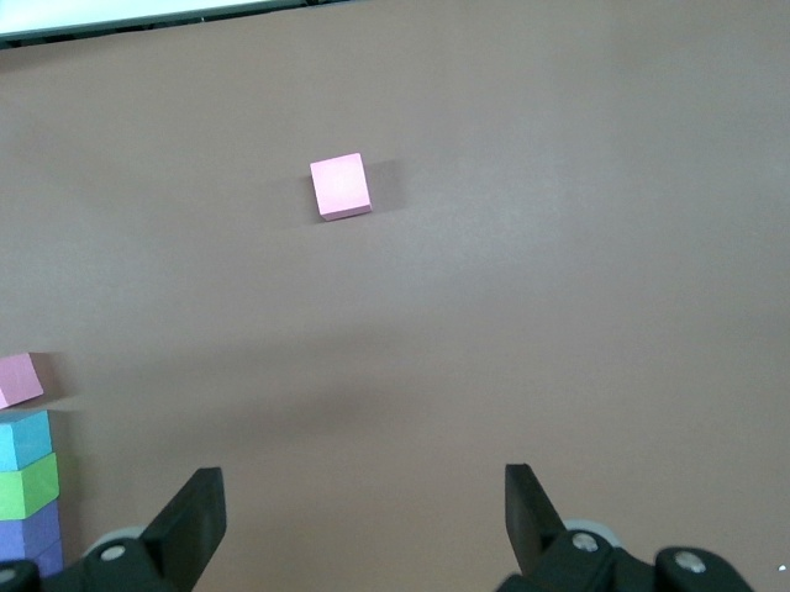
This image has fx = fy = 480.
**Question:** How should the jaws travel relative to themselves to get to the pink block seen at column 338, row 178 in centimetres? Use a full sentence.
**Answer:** The fingertips will meet the pink block seen at column 338, row 178 after a gripper-frame move of 5.4 cm left, 15.3 cm up and 41.5 cm forward.

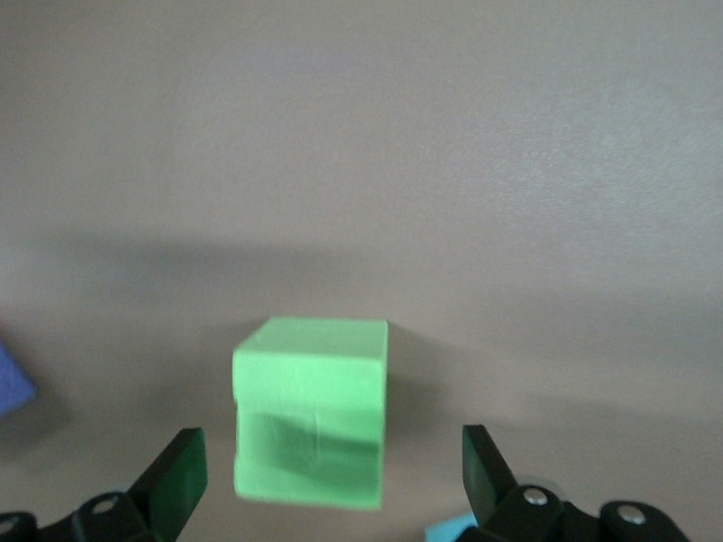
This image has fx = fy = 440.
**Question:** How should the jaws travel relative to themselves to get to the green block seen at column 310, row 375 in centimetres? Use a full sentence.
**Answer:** The fingertips will meet the green block seen at column 310, row 375 after a gripper-frame move of 1.0 cm left, 2.1 cm up and 0.4 cm forward.

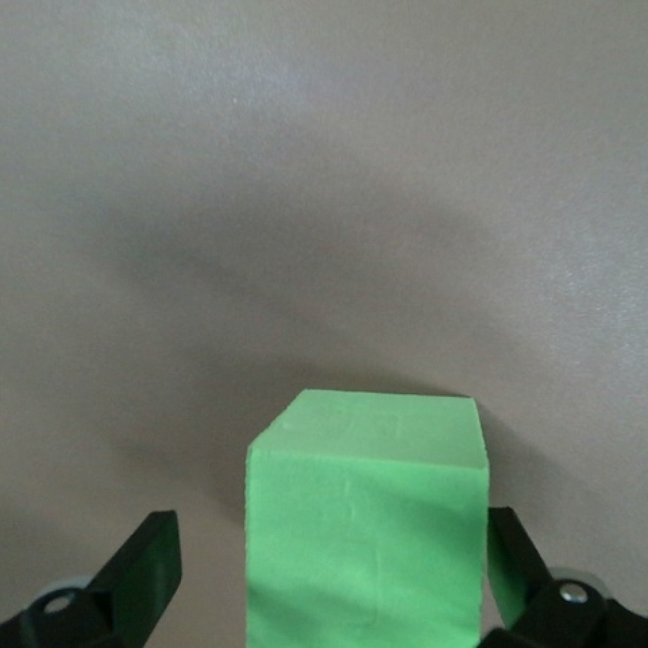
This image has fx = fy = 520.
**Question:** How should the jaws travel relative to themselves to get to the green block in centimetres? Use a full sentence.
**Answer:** The fingertips will meet the green block after a gripper-frame move of 1.0 cm right, 2.8 cm up and 4.2 cm back.

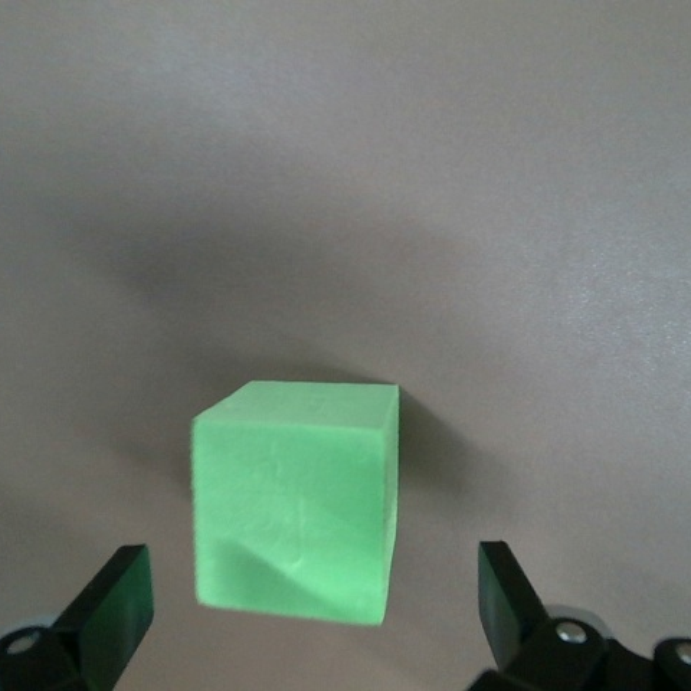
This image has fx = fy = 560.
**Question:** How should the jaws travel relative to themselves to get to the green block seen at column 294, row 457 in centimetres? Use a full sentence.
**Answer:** The fingertips will meet the green block after a gripper-frame move of 0.6 cm left, 3.0 cm up and 0.3 cm back.

